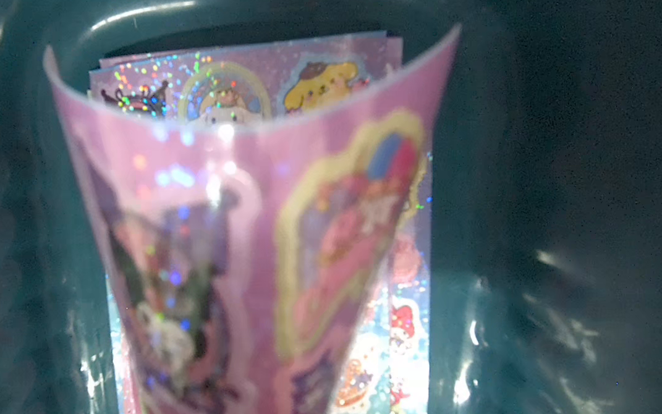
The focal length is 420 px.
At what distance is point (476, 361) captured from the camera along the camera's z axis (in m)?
0.141

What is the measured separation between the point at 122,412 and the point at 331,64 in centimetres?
13.0

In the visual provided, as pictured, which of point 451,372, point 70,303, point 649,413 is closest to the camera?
point 649,413

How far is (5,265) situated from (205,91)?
74 millimetres

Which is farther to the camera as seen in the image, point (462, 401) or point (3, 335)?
point (462, 401)

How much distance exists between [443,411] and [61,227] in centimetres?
13.5

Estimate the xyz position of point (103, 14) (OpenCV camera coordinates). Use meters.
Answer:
(-0.064, -0.051, 0.107)

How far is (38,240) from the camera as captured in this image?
0.112 metres

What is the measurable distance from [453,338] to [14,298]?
13.4 cm

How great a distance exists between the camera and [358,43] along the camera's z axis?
4.52 inches

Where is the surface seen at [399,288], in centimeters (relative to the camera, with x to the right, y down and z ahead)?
(1.9, 2.3, 13.5)

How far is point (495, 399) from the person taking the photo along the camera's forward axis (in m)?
0.139

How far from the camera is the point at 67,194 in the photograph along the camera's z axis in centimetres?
11.7

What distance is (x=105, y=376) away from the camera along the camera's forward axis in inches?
5.24

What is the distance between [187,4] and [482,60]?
3.14 inches

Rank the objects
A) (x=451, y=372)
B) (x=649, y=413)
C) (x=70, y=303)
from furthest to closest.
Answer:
(x=451, y=372) > (x=70, y=303) > (x=649, y=413)

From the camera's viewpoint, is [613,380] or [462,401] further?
[462,401]

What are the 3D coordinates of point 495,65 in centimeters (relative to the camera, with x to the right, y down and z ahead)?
(4.0, -3.4, 12.0)

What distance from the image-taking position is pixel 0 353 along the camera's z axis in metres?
0.099

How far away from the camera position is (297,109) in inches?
4.50

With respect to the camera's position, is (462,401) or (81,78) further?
(462,401)

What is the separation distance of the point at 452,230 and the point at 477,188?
0.013 metres

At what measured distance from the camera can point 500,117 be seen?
0.403 ft
